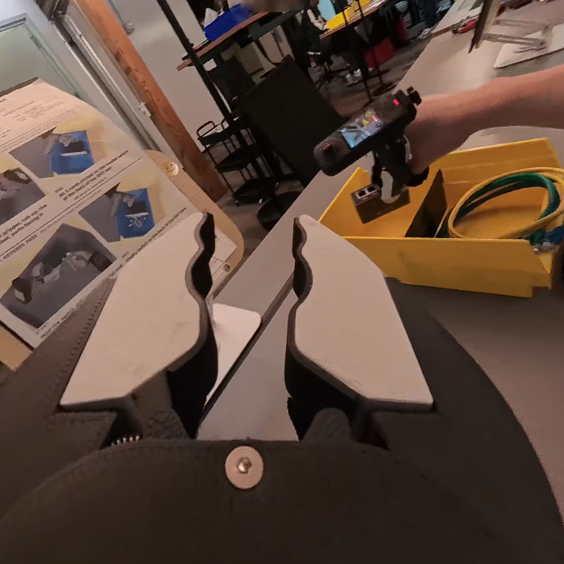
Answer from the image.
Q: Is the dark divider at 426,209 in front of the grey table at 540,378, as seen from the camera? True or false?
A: False.
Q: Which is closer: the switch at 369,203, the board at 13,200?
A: The board.
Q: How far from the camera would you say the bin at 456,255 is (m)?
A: 0.41 m.
